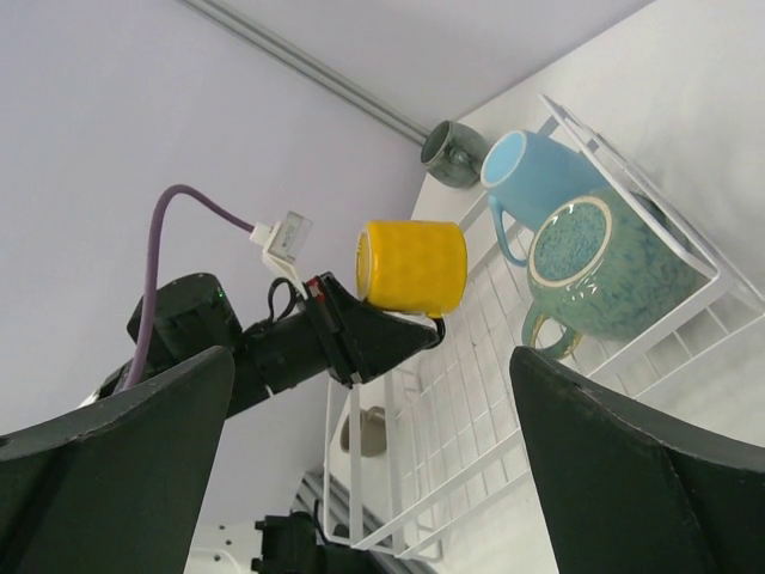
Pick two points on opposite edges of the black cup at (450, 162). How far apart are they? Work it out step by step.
True size ≈ 9.4 cm
Edges: (442, 184), (464, 125)
Apparent size = √((464 - 442)² + (184 - 125)²) = 63 px
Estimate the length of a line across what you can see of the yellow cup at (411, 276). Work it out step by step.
True size ≈ 8.0 cm
Edges: (411, 221), (411, 312)
Apparent size = 312 - 221 = 91 px
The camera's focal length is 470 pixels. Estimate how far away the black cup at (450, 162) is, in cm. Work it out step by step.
Depth = focal length · true size / apparent size = 470 · 9.4 / 63 = 70.1 cm
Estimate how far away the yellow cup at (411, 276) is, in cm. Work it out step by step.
Depth = focal length · true size / apparent size = 470 · 8.0 / 91 = 41.3 cm
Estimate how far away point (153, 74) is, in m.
0.80
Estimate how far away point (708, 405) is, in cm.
33.1
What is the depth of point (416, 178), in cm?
101.8
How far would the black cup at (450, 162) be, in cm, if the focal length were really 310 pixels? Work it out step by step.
Depth = focal length · true size / apparent size = 310 · 9.4 / 63 = 46.3 cm
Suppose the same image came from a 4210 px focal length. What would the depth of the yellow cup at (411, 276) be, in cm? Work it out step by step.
Depth = focal length · true size / apparent size = 4210 · 8.0 / 91 = 370.1 cm
